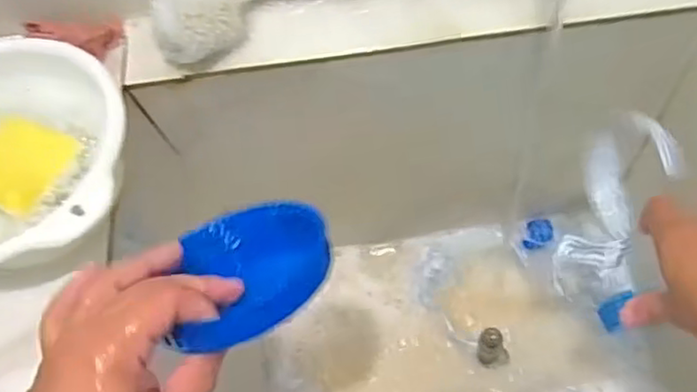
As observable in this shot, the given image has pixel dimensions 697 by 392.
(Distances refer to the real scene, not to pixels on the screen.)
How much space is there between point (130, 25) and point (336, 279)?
1.494 feet

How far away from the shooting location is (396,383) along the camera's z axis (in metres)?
0.874

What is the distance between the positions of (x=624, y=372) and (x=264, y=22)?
2.064 feet

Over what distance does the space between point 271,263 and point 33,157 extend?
0.262 meters

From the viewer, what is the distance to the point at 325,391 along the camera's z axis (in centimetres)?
88.0

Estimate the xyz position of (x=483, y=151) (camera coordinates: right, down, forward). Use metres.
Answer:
(0.205, -0.066, 0.965)

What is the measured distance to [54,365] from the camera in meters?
0.342

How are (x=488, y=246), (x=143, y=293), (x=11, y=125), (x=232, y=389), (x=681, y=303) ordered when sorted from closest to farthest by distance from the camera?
1. (x=143, y=293)
2. (x=681, y=303)
3. (x=11, y=125)
4. (x=232, y=389)
5. (x=488, y=246)

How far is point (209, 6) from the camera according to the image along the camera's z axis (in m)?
0.601

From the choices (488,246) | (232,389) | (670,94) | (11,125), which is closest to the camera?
(11,125)

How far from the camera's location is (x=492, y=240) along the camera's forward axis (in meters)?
0.951

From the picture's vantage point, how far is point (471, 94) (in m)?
0.949

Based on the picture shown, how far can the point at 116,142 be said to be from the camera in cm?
50.9

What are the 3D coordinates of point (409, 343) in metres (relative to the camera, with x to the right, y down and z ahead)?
(0.087, 0.206, 0.895)

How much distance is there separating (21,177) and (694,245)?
51.5cm

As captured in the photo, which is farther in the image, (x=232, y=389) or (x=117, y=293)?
(x=232, y=389)

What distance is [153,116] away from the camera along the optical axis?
68.6 centimetres

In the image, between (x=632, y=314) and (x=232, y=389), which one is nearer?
(x=632, y=314)

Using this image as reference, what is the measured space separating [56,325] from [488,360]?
0.604 m

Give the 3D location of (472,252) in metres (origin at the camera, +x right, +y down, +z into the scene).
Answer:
(0.184, 0.084, 0.943)

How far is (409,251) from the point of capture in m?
0.959

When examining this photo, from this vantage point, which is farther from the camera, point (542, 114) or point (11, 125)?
point (542, 114)

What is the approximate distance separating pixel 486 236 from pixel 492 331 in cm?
18.8
